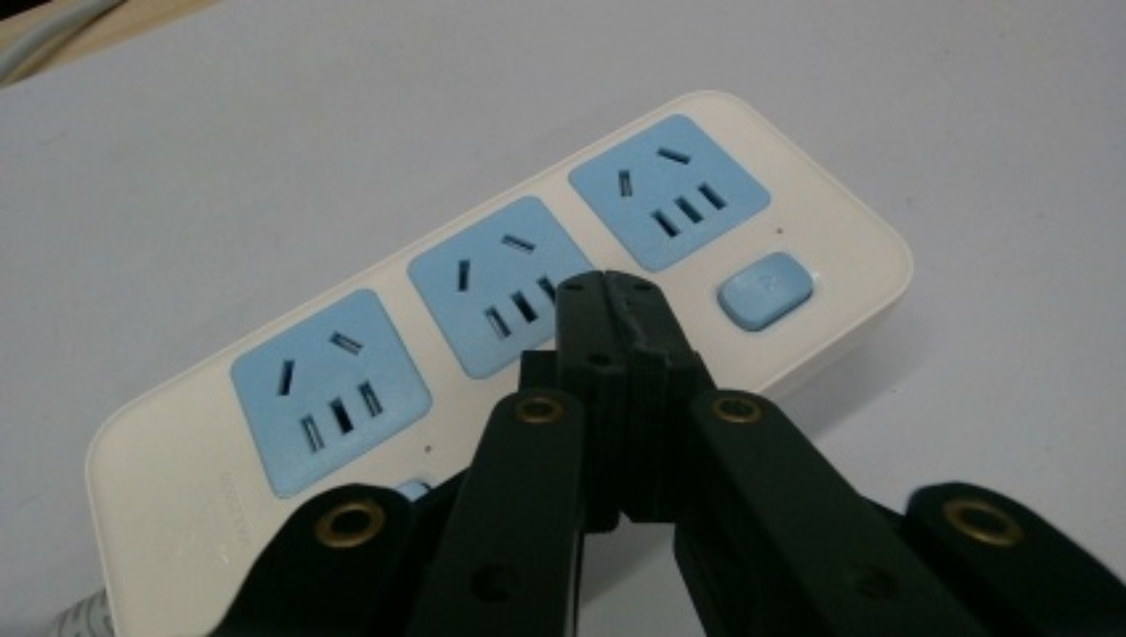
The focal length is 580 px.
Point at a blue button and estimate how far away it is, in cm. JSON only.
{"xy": [768, 287], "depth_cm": 11.4}
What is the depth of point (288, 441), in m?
0.110
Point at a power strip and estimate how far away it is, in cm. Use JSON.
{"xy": [346, 399], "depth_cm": 11.3}
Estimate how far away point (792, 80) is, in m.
0.180
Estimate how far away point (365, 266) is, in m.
0.165
